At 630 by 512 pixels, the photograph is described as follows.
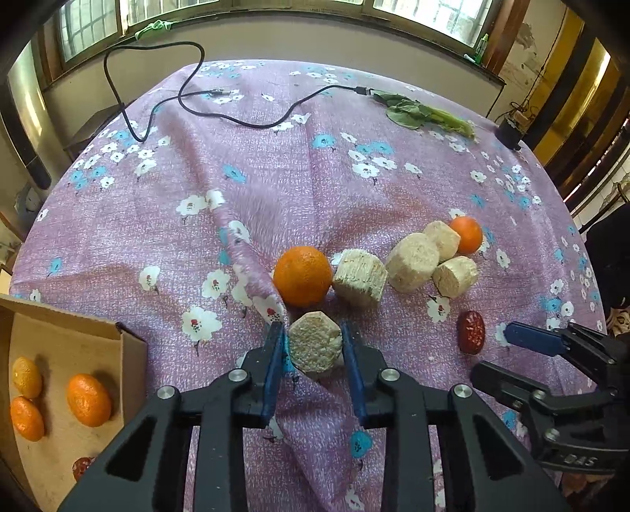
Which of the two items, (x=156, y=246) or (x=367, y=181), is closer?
(x=156, y=246)

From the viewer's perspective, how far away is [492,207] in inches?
9.17

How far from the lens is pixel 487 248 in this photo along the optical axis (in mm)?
196

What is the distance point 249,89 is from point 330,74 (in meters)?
0.168

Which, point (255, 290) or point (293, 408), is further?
point (255, 290)

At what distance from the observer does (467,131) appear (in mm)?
303

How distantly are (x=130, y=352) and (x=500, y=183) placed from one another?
1.468ft

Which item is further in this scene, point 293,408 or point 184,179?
point 184,179

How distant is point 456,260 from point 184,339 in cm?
19.3

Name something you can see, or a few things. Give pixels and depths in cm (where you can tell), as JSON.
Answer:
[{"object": "cardboard box", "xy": [59, 347]}, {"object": "tablecloth", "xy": [252, 205], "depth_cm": 17.4}]

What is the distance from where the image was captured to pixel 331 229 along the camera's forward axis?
17.2cm

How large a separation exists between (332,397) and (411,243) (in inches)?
4.16

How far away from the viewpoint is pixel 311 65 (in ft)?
1.170

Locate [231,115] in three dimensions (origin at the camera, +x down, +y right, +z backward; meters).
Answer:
(-0.186, -0.102, -0.244)

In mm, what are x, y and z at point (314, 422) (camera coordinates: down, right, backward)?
(83, 0, -110)

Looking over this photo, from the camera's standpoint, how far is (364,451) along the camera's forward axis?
4.37 inches

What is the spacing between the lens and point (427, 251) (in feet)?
0.479

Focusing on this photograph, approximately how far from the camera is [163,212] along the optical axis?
169 millimetres
